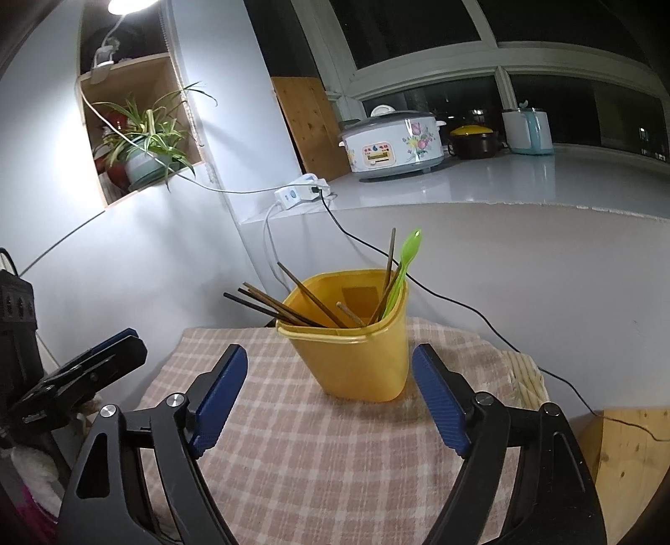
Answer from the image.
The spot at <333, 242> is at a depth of 50.0 cm.
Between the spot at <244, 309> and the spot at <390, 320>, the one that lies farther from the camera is the spot at <244, 309>.
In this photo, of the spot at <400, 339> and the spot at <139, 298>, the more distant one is the spot at <139, 298>.
